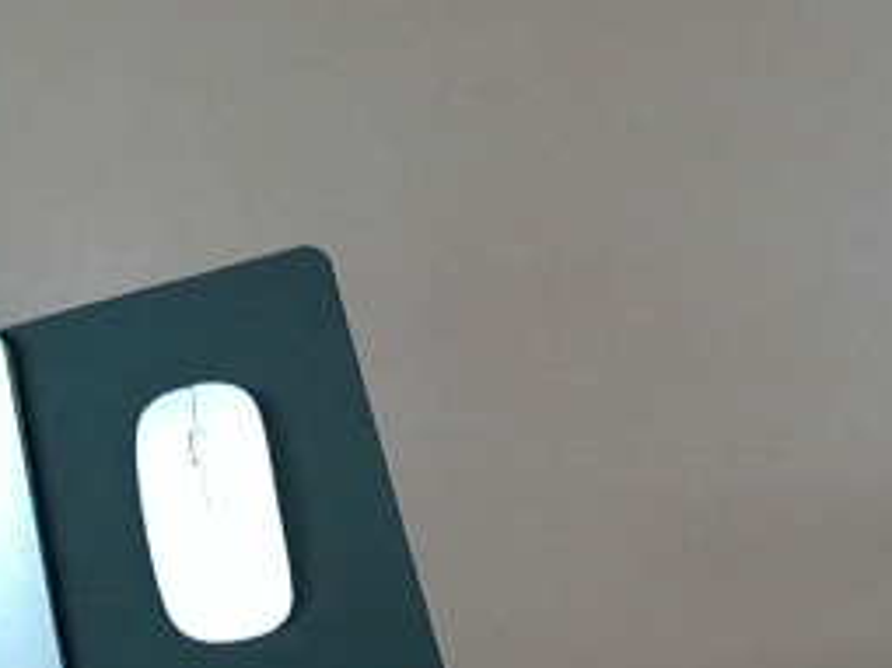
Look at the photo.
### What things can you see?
A mouse, a mat, a silvery object's edge and a plain surface.

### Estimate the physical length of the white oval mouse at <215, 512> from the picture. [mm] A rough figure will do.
112 mm.

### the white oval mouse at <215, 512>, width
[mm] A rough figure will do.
60 mm.

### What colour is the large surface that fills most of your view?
It is a greyish brown.

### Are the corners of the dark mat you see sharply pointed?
No, the visible corner is rounded.

